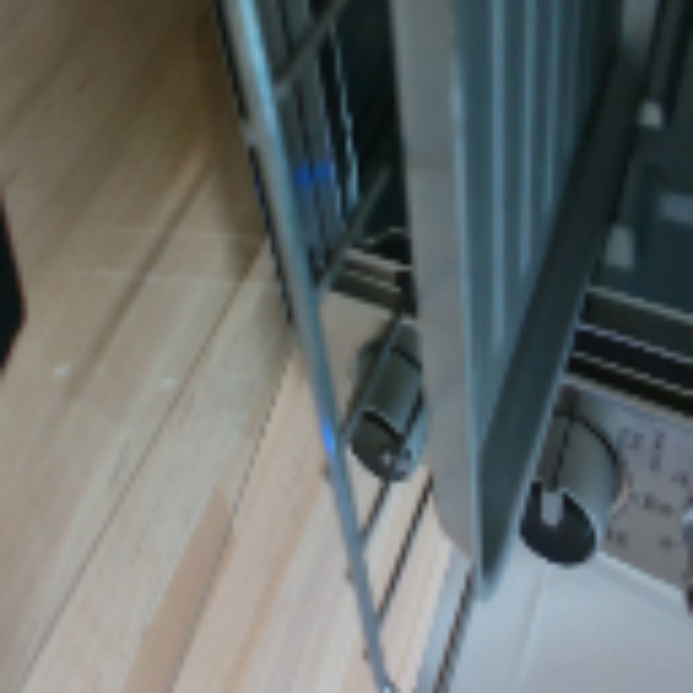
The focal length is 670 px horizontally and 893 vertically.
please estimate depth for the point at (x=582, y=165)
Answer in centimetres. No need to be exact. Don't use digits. Twenty-three centimetres
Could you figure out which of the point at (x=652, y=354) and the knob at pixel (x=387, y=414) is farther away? The knob at pixel (x=387, y=414)
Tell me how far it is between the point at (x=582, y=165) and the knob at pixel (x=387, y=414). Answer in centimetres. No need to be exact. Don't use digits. Nine centimetres
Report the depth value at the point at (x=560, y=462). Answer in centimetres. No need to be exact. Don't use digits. Twenty-two centimetres
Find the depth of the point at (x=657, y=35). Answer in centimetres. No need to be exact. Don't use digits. Twenty-six centimetres
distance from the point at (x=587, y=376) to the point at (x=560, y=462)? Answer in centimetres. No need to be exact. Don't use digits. Two centimetres
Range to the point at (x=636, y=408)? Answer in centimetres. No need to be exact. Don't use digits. Twenty-one centimetres
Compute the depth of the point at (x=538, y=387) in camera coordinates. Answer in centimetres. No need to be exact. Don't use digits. Nineteen centimetres
